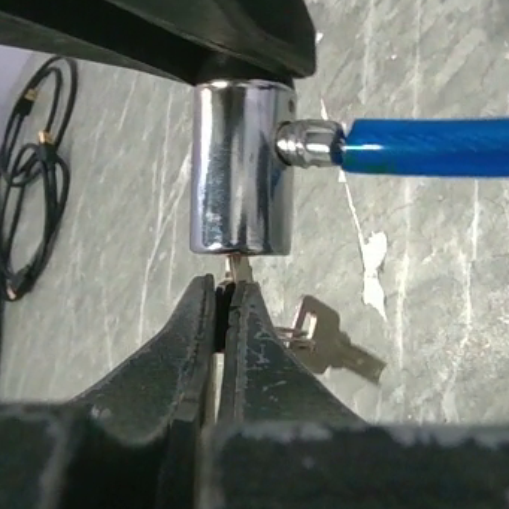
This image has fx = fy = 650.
Input: Is a cylinder in the frame? Yes or no?
Output: Yes.
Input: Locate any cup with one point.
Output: No cup in view.
